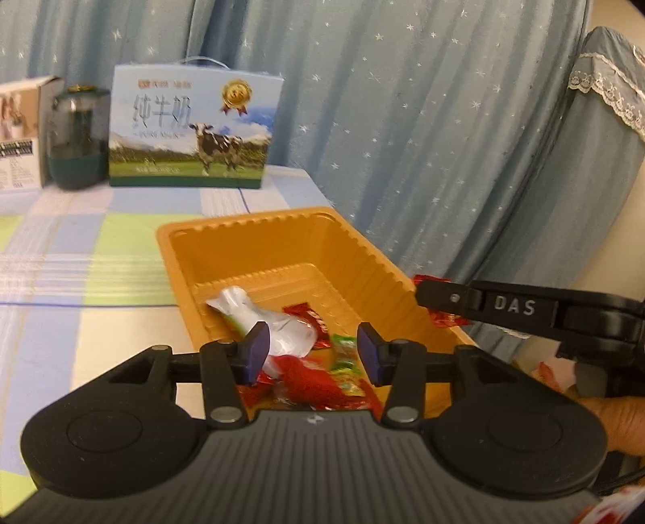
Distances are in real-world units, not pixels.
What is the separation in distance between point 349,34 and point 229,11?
0.28m

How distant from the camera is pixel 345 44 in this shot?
58.8cm

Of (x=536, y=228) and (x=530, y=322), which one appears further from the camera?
(x=536, y=228)

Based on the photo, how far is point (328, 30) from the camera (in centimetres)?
55.1

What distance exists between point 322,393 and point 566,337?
0.501 ft

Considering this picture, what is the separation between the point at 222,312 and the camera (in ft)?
0.87

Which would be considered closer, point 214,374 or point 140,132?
point 214,374

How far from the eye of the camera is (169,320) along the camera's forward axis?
0.26 metres

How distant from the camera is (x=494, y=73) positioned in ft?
2.43

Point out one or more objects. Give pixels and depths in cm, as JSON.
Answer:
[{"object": "checked tablecloth", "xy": [81, 262], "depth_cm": 27.4}, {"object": "orange tray", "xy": [190, 242], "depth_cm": 27.8}, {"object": "dark jar", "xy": [75, 141], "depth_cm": 34.5}]

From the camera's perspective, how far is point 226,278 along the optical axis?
32.3 centimetres

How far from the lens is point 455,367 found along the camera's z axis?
0.278ft

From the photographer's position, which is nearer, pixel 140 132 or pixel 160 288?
pixel 160 288

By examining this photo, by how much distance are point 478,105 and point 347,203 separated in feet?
1.89

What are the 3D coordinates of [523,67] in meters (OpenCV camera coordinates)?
(0.698, -0.631, 0.674)

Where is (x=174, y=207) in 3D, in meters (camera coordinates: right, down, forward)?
(-0.211, -0.072, 0.416)

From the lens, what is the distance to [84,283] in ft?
0.84

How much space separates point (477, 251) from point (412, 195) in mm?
451
